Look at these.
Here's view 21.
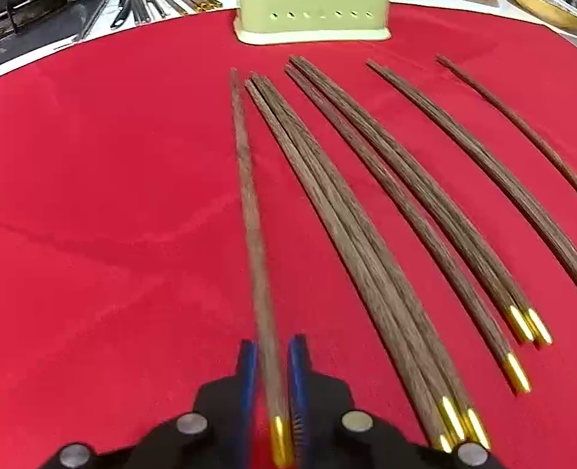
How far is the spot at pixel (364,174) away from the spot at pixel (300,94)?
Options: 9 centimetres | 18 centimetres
9 centimetres
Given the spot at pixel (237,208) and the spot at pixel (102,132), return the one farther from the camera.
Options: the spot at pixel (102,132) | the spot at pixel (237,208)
the spot at pixel (102,132)
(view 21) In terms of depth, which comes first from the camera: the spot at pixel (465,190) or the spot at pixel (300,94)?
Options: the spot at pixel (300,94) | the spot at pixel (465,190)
the spot at pixel (465,190)
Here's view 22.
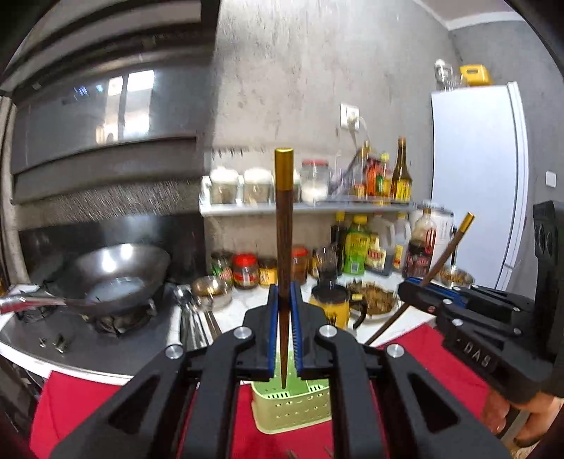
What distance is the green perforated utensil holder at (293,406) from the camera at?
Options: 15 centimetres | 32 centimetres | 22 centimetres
22 centimetres
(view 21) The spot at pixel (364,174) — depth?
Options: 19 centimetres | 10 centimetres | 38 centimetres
19 centimetres
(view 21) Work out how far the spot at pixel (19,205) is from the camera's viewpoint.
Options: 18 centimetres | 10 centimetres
18 centimetres
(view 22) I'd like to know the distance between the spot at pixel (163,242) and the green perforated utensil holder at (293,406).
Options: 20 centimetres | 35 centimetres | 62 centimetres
62 centimetres
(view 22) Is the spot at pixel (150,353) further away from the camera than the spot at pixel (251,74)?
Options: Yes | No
No
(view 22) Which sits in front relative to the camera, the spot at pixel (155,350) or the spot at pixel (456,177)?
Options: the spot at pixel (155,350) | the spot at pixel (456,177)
the spot at pixel (155,350)
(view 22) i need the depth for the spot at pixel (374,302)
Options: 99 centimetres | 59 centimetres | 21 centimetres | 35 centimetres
59 centimetres
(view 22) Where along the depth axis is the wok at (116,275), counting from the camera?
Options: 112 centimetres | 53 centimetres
53 centimetres
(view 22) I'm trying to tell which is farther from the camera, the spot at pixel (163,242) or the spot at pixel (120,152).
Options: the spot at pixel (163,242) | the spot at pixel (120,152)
the spot at pixel (163,242)
